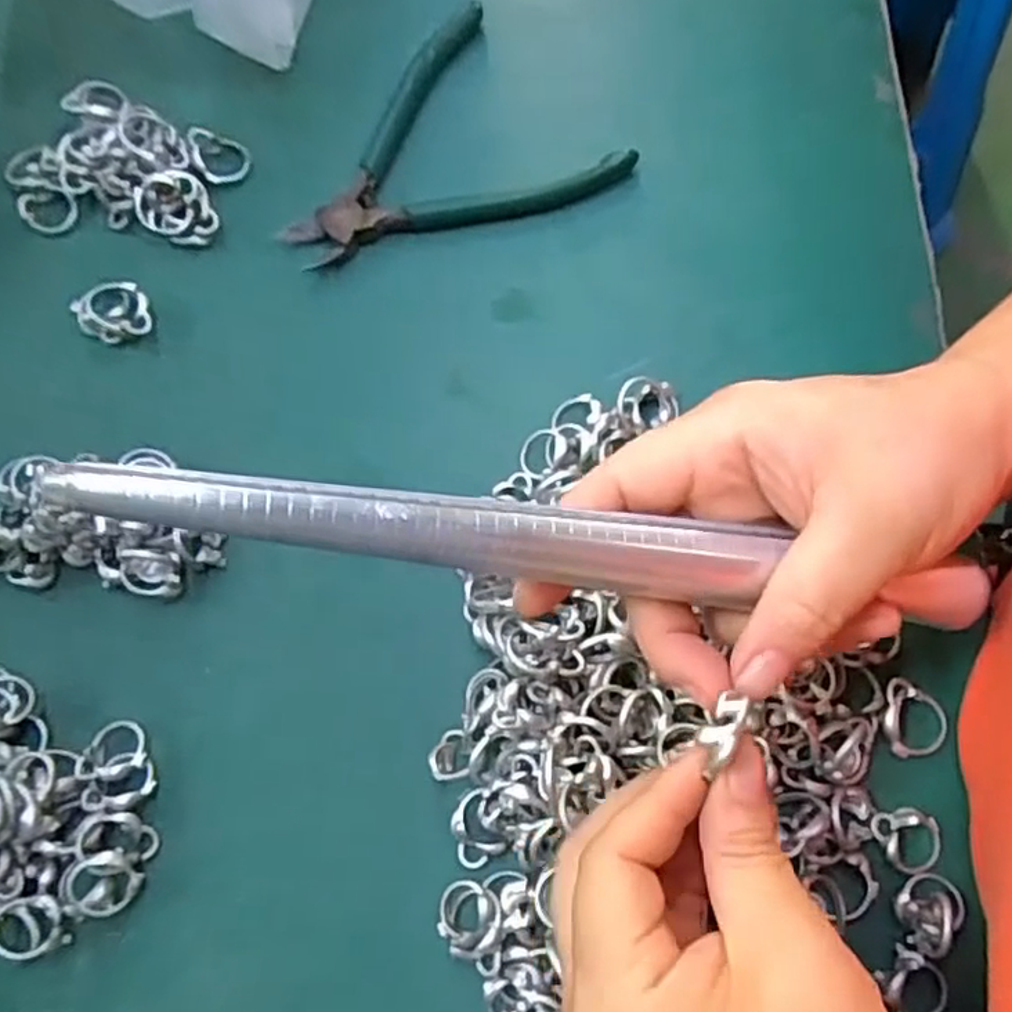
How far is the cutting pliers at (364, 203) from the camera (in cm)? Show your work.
Edges: (483, 25), (284, 237)
Physical size parallel to the image plane ≈ 13.1 cm
Apparent size = √((483 − 284)² + (237 − 25)²) = 291 px
Focal length ≈ 850 px
Depth = focal length × physical size ÷ apparent size = 850 × 13.1 ÷ 291 = 38.3 cm
